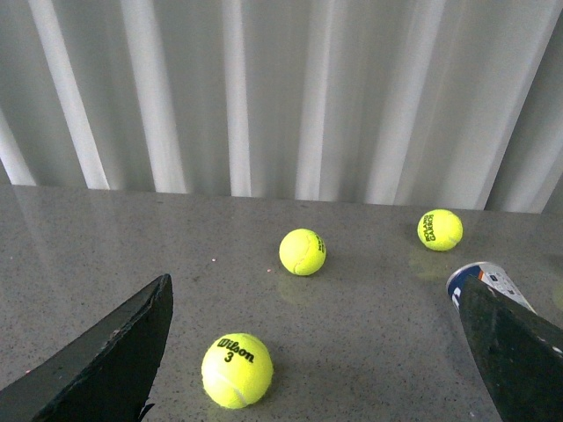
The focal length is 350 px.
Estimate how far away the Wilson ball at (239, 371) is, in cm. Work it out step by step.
Actual size: about 6.9 cm
Edge pixels: (201, 371), (274, 371)
Size in the image = 274 - 201 = 73 px
Distance from the camera = focal length * actual size / size in the image = 350 * 6.9 / 73 = 33.1 cm
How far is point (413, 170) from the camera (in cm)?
68.2
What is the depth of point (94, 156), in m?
0.665
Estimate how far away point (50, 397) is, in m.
0.058
